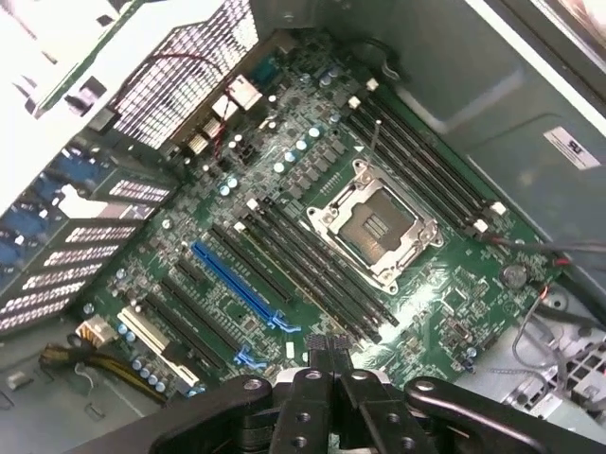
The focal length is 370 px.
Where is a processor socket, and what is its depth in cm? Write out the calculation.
Pixel: (377, 227)
Endpoints: (340, 192), (412, 260)
Apparent span = √((412 − 340)² + (260 − 192)²) = 99 px
Real span ≈ 8.3 cm
Depth = focal length × real span / apparent span = 370 × 8.3 / 99 = 31.0 cm
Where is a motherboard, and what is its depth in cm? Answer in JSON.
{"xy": [327, 217], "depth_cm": 31.1}
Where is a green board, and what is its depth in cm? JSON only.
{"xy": [451, 284], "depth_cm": 31.8}
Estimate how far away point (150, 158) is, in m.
0.279
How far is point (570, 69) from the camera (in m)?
0.168
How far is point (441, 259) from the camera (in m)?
0.317
